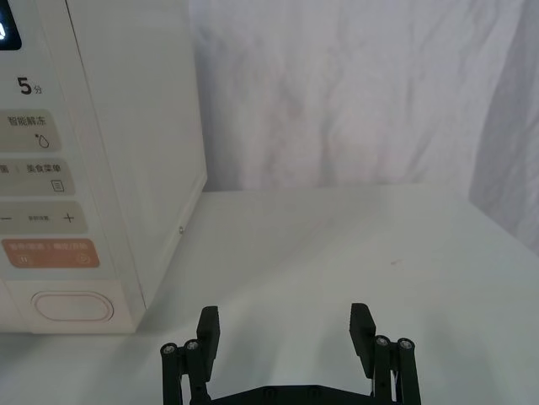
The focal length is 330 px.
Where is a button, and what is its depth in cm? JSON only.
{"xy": [73, 306], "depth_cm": 23.9}
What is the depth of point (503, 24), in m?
0.47
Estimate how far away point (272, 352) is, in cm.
24.9
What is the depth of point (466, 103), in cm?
51.0
